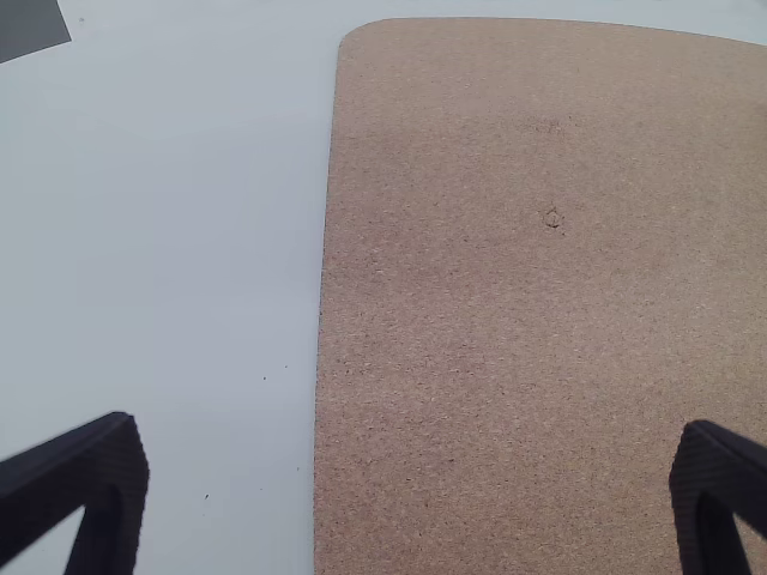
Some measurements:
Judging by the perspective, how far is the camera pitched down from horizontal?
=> 59°
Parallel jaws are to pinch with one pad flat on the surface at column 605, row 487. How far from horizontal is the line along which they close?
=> 89°
